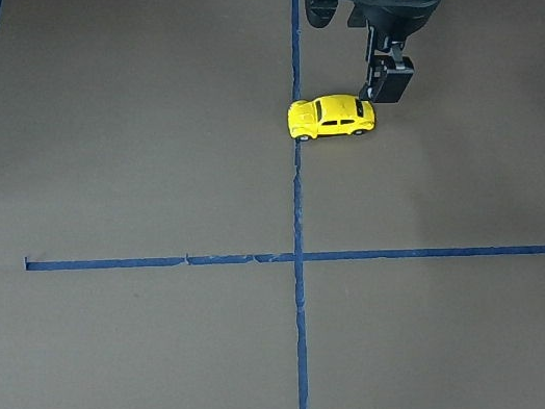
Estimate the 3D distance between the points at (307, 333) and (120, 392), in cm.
20.8
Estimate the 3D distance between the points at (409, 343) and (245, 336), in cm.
18.1
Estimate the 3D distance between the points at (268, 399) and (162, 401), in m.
0.112
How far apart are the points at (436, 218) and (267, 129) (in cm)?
23.5
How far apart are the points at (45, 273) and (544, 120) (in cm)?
63.2
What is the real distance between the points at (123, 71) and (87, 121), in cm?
8.2
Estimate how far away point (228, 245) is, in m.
0.834
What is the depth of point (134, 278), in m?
0.815
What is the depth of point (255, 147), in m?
0.886
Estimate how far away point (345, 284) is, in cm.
81.9
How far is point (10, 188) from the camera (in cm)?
85.2
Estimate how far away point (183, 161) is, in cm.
87.9
